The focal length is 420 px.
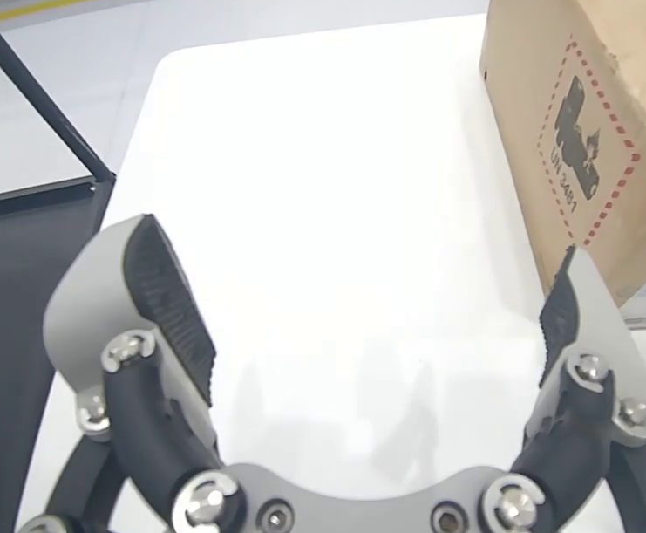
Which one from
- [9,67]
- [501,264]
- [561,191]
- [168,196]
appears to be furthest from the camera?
[9,67]

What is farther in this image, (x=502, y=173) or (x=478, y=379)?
(x=502, y=173)

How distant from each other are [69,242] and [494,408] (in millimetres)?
650

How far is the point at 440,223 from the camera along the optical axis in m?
0.33

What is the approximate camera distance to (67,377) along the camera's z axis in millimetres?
92

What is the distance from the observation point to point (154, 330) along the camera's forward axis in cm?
9.3

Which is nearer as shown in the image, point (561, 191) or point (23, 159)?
point (561, 191)

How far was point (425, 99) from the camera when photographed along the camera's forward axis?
15.82 inches

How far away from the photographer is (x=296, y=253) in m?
0.34

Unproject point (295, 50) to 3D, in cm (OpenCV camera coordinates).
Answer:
(-3.4, -25.6, 47.4)

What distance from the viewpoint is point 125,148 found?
4.347ft

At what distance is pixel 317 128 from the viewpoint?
40.3 centimetres

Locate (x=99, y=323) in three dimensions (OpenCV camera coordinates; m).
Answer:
(-0.047, 0.012, 0.091)

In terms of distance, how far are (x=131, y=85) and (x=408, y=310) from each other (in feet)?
5.09

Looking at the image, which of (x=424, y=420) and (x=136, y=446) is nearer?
(x=136, y=446)

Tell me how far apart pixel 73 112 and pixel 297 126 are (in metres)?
1.41

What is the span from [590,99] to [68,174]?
4.853ft

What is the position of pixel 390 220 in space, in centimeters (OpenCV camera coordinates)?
(5.6, -3.8, 34.1)

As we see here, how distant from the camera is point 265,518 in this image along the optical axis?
0.06 m

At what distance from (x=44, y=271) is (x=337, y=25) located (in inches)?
50.49

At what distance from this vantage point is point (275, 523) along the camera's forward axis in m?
0.06

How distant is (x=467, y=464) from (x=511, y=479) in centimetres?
21.5

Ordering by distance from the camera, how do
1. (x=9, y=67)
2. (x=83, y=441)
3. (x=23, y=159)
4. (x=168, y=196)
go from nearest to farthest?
(x=83, y=441) < (x=168, y=196) < (x=9, y=67) < (x=23, y=159)
